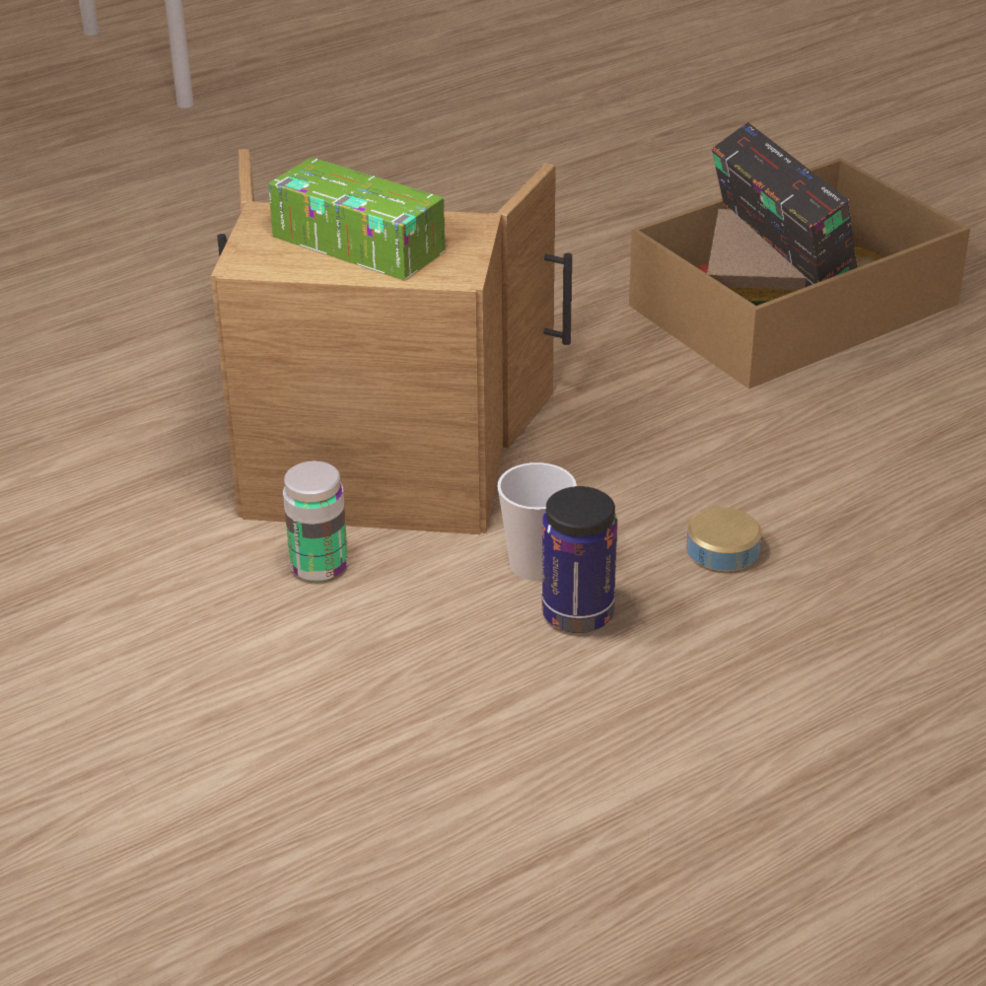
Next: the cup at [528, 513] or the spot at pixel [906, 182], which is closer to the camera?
the cup at [528, 513]
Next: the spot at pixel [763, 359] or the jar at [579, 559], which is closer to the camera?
the jar at [579, 559]
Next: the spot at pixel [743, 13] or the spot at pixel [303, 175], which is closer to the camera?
the spot at pixel [303, 175]
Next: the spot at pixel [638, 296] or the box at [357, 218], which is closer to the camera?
the box at [357, 218]
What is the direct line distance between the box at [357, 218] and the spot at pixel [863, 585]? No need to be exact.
0.7 m
